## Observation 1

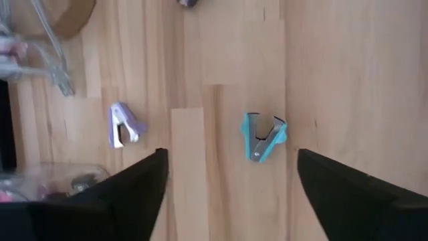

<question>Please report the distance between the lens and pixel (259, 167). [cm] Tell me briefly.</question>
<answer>About 25.0 cm from the camera.</answer>
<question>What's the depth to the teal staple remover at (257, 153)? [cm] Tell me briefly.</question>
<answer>About 23.5 cm.</answer>
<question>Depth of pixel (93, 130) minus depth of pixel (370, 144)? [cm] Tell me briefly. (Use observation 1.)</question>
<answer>by 6.7 cm</answer>
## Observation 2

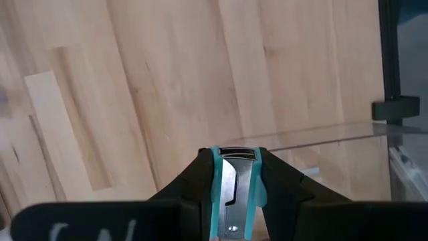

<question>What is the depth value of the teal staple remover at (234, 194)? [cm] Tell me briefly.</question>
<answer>About 9.3 cm from the camera.</answer>
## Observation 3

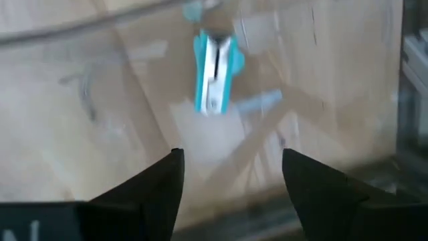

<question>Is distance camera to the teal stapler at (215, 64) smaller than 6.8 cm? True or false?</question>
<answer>false</answer>
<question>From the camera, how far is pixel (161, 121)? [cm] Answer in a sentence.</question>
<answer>The camera is 16.4 cm from pixel (161, 121).</answer>
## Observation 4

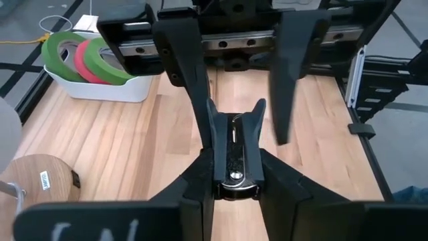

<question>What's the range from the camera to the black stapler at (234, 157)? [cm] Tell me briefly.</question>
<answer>Approximately 9.5 cm.</answer>
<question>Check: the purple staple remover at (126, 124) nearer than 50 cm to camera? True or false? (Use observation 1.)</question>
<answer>true</answer>
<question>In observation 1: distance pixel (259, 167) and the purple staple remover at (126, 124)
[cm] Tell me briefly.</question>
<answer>16.5 cm</answer>
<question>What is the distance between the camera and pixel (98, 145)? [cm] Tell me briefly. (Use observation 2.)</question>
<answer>Estimated at 30.4 cm.</answer>
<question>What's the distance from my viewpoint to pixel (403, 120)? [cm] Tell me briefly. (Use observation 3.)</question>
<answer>18.7 cm from the camera.</answer>
